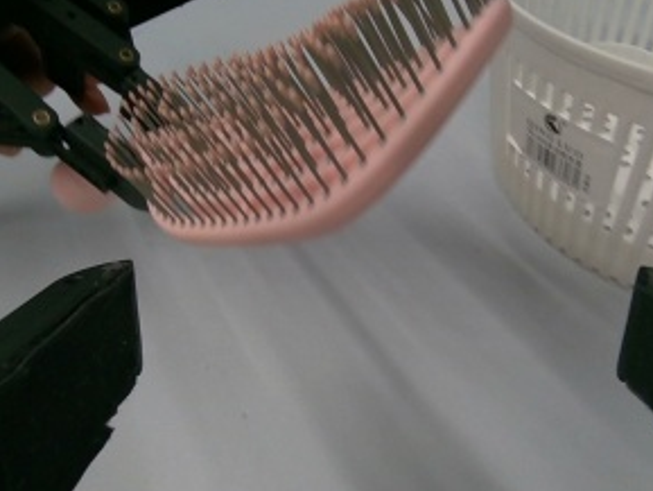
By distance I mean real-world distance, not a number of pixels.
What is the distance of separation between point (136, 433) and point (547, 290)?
187 millimetres

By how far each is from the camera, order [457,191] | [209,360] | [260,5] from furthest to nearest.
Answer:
1. [260,5]
2. [457,191]
3. [209,360]

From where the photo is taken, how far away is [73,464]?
6.9 cm

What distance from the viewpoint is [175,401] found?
217 millimetres

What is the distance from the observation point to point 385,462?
0.597ft

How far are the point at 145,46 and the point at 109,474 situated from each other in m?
0.357

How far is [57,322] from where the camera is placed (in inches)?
2.63

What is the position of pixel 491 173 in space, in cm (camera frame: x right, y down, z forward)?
(8.7, -3.8, 25.7)

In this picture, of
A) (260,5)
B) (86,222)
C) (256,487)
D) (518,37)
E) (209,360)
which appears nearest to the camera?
(518,37)

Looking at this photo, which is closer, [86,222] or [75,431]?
[75,431]

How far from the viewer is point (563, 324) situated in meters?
0.198

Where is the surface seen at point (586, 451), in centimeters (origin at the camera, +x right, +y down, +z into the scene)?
(9.0, 7.1, 16.9)

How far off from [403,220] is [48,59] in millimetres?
175

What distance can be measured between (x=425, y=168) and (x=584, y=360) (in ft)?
0.417

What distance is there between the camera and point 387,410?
19.3 centimetres

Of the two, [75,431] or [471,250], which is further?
[471,250]

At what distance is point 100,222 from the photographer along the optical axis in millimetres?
303

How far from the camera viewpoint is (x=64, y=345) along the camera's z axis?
6.6 cm

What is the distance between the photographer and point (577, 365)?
0.187 m

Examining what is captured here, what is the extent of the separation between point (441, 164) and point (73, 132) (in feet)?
0.596

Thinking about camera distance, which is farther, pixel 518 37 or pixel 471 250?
pixel 471 250

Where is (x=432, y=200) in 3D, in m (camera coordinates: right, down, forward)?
(0.055, -0.023, 0.254)

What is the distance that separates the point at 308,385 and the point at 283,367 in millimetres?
15
